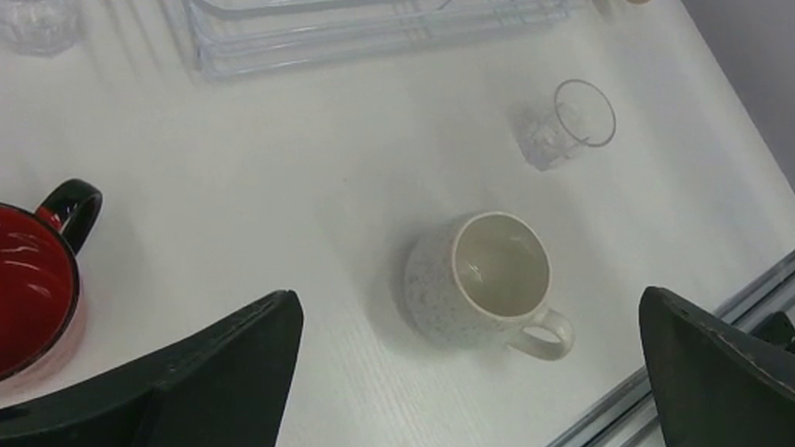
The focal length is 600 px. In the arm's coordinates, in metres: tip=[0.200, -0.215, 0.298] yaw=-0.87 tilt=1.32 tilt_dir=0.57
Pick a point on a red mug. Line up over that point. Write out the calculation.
Red mug: at (25, 303)
Spot straight below the gripper: (274, 417)
Error right in the picture ≈ -0.150 m
Error up in the picture ≈ 0.055 m
Picture right, in the arm's axes = (cos(yaw), sin(yaw)) = (cos(-0.87), sin(-0.87)) = (0.645, -0.764)
Picture up, in the arm's axes = (-sin(yaw), cos(yaw)) = (0.764, 0.645)
Move = error right · picture right + error up · picture up = -0.150 · (0.645, -0.764) + 0.055 · (0.764, 0.645) = (-0.055, 0.150) m
Goal = tip + move = (0.200, -0.215) + (-0.055, 0.150) = (0.145, -0.065) m
Length of the move = √((-0.055)² + 0.150²) = 0.160 m
Already lined up (within 0.02 m)? 0.160 ≥ 0.02, so no
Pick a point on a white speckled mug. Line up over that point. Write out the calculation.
White speckled mug: at (478, 273)
Spot straight below the gripper: (274, 417)
Error right in the picture ≈ 0.130 m
Error up in the picture ≈ 0.110 m
Picture right, in the arm's axes = (cos(yaw), sin(yaw)) = (cos(-0.87), sin(-0.87)) = (0.645, -0.764)
Picture up, in the arm's axes = (-sin(yaw), cos(yaw)) = (0.764, 0.645)
Move = error right · picture right + error up · picture up = 0.130 · (0.645, -0.764) + 0.110 · (0.764, 0.645) = (0.168, -0.028) m
Goal = tip + move = (0.200, -0.215) + (0.168, -0.028) = (0.368, -0.243) m
Length of the move = √(0.168² + (-0.028)²) = 0.170 m
Already lined up (within 0.02 m)? 0.170 ≥ 0.02, so no
